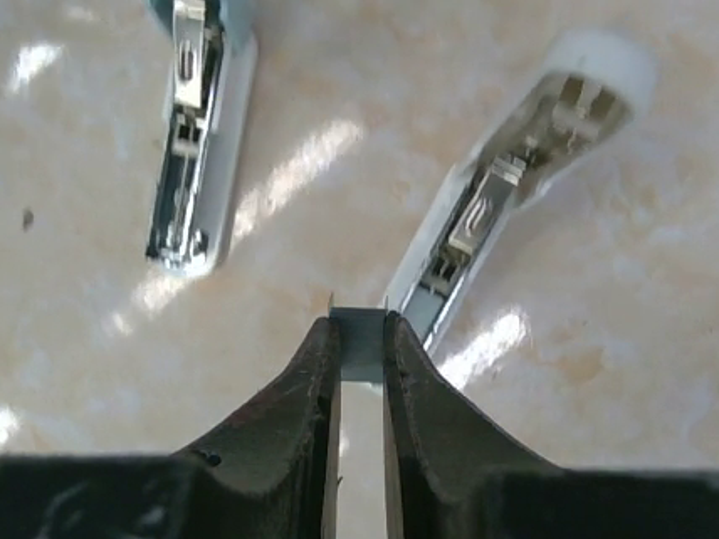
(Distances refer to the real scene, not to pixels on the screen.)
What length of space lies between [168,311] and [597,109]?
0.652 feet

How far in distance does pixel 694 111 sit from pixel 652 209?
4.2 centimetres

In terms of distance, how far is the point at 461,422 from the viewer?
0.088 meters

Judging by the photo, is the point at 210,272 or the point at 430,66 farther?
the point at 210,272

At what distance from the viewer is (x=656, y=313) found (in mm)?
272

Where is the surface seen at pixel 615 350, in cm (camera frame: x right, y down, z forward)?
(10.9, 3.4, 27.6)

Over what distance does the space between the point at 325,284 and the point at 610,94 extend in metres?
0.154

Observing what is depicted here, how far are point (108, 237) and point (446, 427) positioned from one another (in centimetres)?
23.2

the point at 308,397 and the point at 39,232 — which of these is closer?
the point at 308,397

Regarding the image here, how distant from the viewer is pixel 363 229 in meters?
0.275

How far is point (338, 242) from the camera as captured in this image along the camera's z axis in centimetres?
27.7

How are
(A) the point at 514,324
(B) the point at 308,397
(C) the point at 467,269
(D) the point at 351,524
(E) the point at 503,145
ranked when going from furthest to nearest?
(D) the point at 351,524
(A) the point at 514,324
(C) the point at 467,269
(E) the point at 503,145
(B) the point at 308,397

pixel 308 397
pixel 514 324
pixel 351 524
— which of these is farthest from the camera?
pixel 351 524

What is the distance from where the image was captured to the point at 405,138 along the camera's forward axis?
26.7cm

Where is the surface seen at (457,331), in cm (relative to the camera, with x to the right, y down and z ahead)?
(4.2, 2.6, 28.0)

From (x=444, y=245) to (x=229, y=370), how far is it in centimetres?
11.2

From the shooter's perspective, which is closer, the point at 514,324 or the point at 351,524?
the point at 514,324

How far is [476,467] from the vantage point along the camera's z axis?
0.072 metres

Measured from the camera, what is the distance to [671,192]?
26.3 cm

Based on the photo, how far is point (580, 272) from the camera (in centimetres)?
27.2

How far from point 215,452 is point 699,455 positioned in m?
0.269

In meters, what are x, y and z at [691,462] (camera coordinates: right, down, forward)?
(0.144, 0.084, 0.283)

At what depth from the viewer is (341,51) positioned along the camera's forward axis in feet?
0.862
